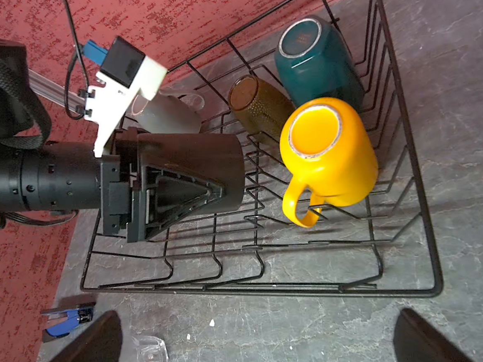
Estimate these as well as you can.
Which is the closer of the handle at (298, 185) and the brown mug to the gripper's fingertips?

The handle

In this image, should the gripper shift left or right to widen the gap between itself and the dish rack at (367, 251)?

Left

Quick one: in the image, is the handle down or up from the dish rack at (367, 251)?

Up

